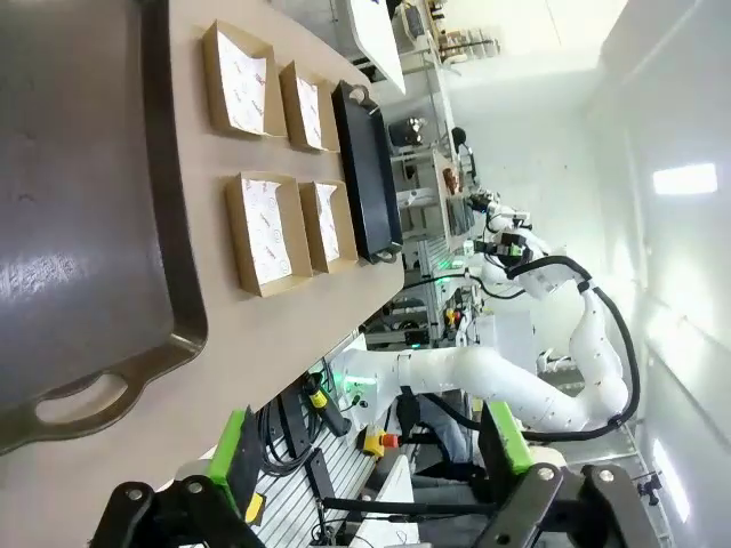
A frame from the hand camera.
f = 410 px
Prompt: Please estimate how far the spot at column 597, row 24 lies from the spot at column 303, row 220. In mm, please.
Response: 4446 millimetres

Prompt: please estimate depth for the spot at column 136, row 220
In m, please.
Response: 0.322 metres

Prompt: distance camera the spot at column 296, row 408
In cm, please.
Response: 80.1 centimetres

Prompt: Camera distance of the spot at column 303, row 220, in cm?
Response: 58.6 centimetres

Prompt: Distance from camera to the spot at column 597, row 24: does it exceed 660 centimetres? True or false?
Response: false

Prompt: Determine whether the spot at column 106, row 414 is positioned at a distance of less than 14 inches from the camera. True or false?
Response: true

